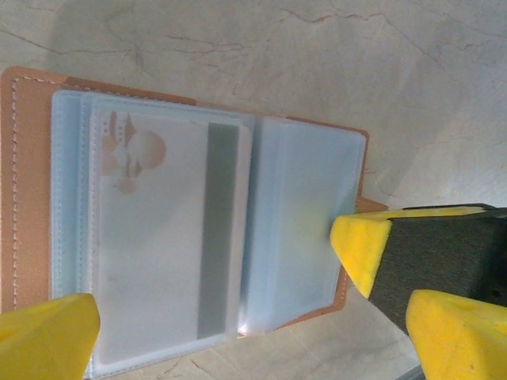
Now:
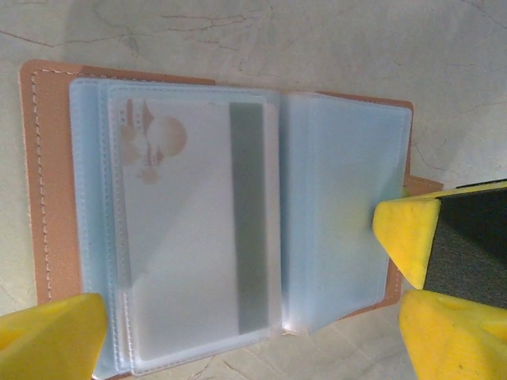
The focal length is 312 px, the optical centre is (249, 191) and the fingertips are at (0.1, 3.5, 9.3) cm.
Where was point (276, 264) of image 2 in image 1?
[237, 272]
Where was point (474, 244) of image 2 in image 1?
[415, 261]
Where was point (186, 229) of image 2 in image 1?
[159, 240]
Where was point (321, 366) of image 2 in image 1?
[276, 366]
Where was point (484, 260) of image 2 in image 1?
[421, 275]
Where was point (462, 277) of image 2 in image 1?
[402, 288]
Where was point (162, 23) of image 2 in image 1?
[167, 43]
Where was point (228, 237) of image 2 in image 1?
[196, 247]
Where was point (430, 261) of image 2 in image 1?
[378, 273]
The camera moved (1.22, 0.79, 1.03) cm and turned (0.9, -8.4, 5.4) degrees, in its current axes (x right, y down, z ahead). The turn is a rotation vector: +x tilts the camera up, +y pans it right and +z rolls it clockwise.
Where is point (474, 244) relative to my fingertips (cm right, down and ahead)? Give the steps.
In image 1: (415, 261)
Lens distortion: small
Without the rotation = (415, 261) rotated by (-0.9, 8.4, -5.4) degrees = (487, 253)
Parallax in x = 487 - 474 = 13 px
Pixels from centre = 487 - 249 = 238 px
Depth = (focal length * move right - pixels from centre * move ahead) / parallax = (312 * 1.22 - 238 * 1.03) / 13 = (380.64 - 245.14) / 13 = 135.5 / 13 = 10.4 cm
Right of the camera = (x - centre x) * depth / focal length = (474 - 249) * 10.4 / 312 = 7.5 cm
Down from the camera = (y - centre y) * depth / focal length = (244 - 191) * 10.4 / 312 = 1.8 cm
From the fingertips = (right, down, depth) - fingertips = (7.5, 1.8, 10.4) - (0.1, 3.5, 9.3) = (7.4, -1.7, 1.1) cm
Would closing now pinch that exact spot? no
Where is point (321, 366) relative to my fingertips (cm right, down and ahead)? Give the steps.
In image 1: (276, 366)
Lens distortion: small
Without the rotation = (276, 366) rotated by (-0.9, 8.4, -5.4) degrees = (341, 372)
Parallax in x = 341 - 321 = 20 px
Pixels from centre = 341 - 249 = 92 px
Depth = (focal length * move right - pixels from centre * move ahead) / parallax = (312 * 1.22 - 92 * 1.03) / 20 = (380.64 - 94.76) / 20 = 285.88 / 20 = 14.3 cm
Right of the camera ≈ 3.3 cm
Down from the camera ≈ 8.2 cm
From the fingertips = (right, down, depth) - fingertips = (3.3, 8.2, 14.3) - (0.1, 3.5, 9.3) = (3.2, 4.7, 5.0) cm
Would closing now pinch that exact spot? no
